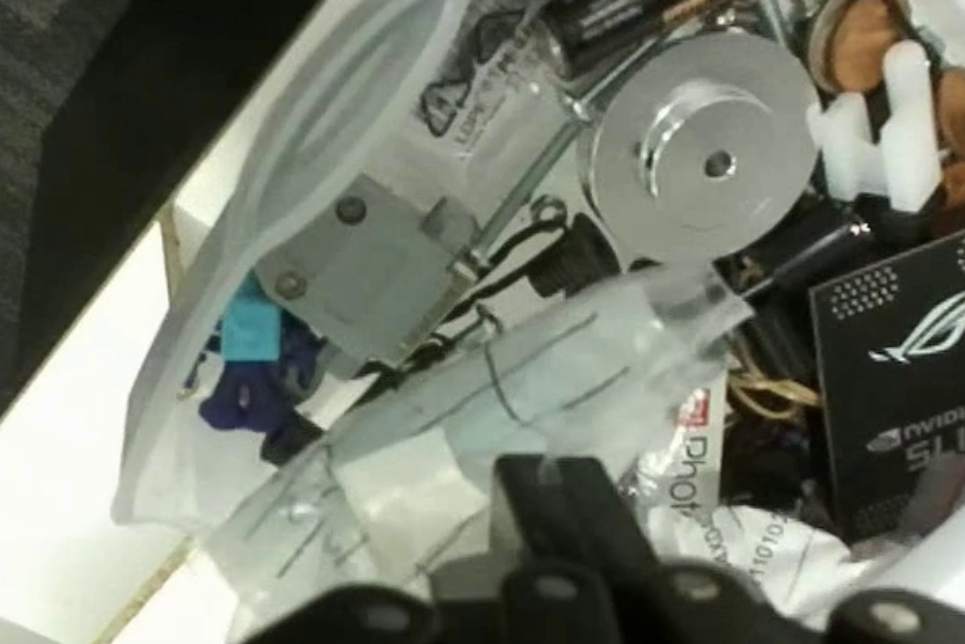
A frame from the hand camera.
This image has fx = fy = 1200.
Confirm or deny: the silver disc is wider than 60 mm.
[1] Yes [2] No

2

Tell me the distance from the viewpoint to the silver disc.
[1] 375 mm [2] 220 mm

2

